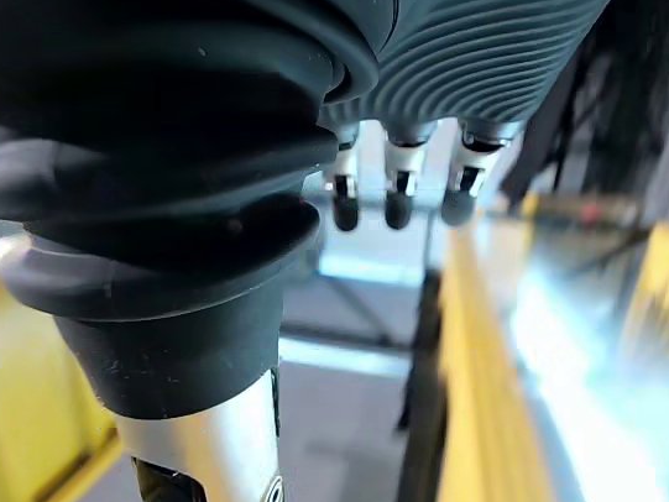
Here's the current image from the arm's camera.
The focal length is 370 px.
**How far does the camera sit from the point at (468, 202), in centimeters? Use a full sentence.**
The z-distance from the camera to the point at (468, 202) is 17.5 centimeters.

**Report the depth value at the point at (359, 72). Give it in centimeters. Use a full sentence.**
In this image, the depth of the point at (359, 72) is roughly 8.0 centimeters.

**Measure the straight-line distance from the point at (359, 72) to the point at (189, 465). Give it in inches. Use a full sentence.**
The distance separating the point at (359, 72) and the point at (189, 465) is roughly 3.7 inches.

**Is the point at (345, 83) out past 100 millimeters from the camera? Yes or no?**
No.

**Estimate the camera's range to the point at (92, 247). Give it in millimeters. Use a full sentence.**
Measured from the camera, the point at (92, 247) is 60 millimeters away.

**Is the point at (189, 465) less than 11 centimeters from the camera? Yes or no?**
Yes.

